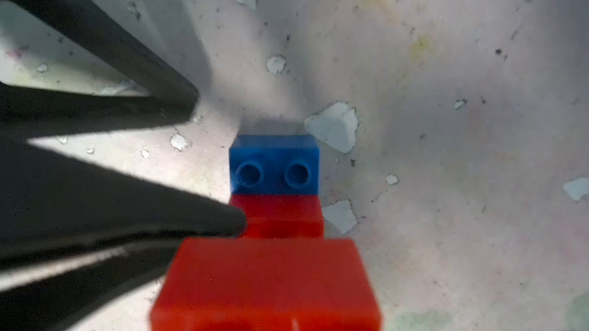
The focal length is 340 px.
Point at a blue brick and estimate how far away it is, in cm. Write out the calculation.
Position in the image: (273, 164)
Endpoints: (229, 164), (319, 164)
Size in the image = 319 − 229 = 90 px
Real size ≈ 3.2 cm
Distance = focal length × real size ÷ size in the image = 340 × 3.2 ÷ 90 = 12.1 cm
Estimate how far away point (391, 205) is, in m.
0.141
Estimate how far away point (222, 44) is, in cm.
12.7
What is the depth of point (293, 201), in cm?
11.8
